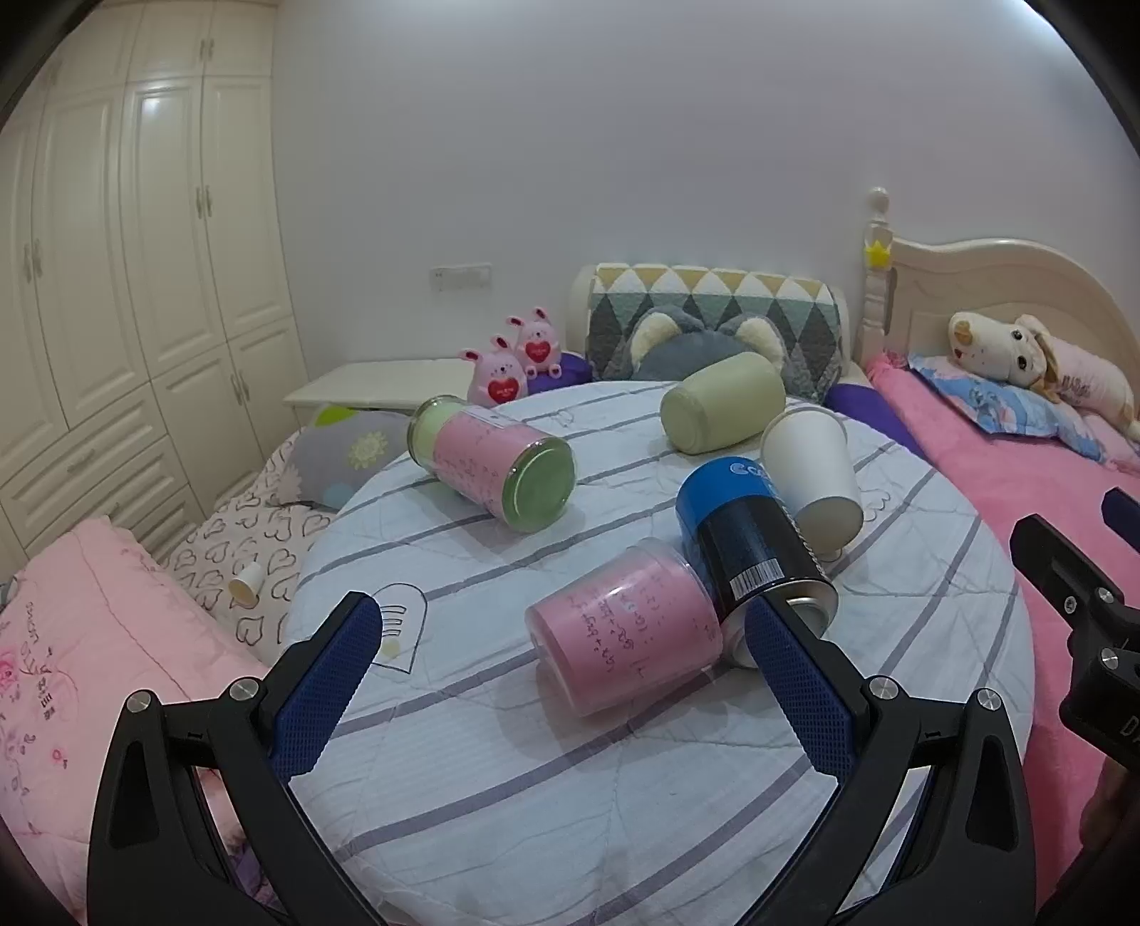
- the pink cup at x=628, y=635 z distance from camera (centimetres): 15.9
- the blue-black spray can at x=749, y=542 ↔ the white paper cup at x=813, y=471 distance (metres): 0.093
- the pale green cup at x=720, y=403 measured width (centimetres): 7.3
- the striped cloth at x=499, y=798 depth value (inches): 5.5
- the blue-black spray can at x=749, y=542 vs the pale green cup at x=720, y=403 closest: blue-black spray can
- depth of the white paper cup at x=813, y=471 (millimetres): 241
